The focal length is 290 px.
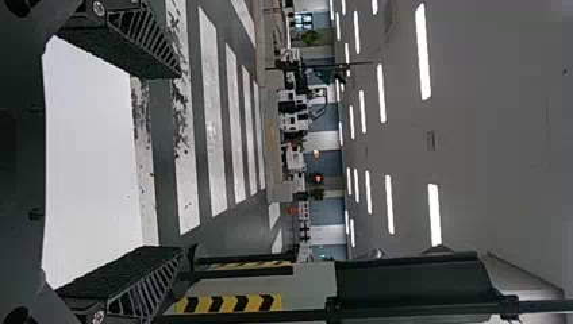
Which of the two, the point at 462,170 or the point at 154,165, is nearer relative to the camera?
the point at 154,165

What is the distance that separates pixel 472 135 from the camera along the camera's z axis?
2939mm

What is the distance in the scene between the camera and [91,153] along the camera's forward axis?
18.11 inches

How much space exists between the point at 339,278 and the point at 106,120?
128.2 centimetres

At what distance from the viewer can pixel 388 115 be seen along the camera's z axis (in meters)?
5.982

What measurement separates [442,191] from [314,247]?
8030mm

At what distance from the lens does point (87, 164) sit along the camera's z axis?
1.477ft

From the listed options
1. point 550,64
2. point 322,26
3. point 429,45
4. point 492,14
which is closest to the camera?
point 550,64

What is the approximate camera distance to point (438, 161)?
376.5cm

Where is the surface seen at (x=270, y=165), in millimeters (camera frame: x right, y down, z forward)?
(-470, 109, 6878)

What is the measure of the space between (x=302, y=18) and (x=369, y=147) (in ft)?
18.366

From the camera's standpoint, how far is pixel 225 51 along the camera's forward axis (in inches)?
155.39

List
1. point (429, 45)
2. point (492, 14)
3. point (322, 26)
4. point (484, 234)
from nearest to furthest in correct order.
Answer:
point (492, 14), point (484, 234), point (429, 45), point (322, 26)

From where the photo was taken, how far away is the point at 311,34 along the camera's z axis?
34.158 feet

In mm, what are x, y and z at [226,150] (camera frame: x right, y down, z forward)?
(-825, -130, 3745)

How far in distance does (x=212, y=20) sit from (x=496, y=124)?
320.7 centimetres

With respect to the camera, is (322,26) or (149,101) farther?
(322,26)

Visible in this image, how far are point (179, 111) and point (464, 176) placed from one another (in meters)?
2.951

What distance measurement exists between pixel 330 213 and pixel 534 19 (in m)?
9.421

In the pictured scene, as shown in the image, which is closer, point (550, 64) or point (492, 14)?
point (550, 64)

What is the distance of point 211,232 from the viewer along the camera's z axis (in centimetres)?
301.9

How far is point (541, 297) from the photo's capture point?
6.430 feet

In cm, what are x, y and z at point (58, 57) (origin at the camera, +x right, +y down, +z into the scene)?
(-33.1, -14.7, 41.4)
